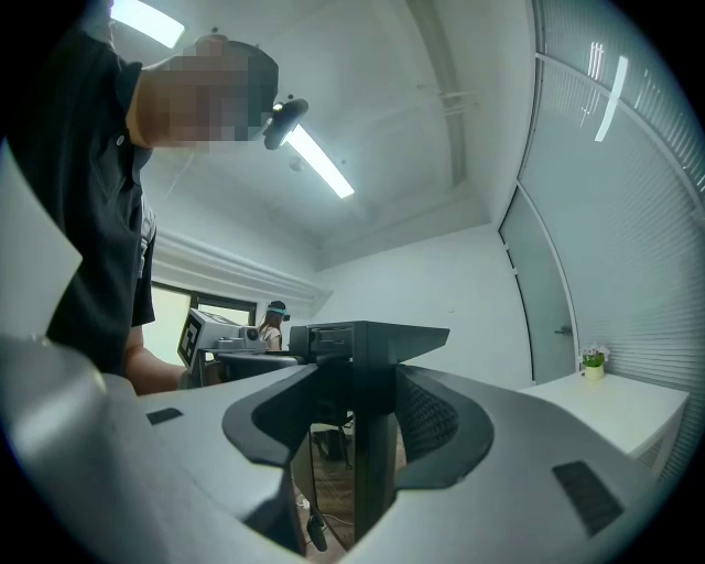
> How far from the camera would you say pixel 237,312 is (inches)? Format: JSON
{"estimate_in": 81.6}
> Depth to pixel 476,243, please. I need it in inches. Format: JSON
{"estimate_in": 74.2}
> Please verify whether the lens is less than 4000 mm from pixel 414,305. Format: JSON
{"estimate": true}
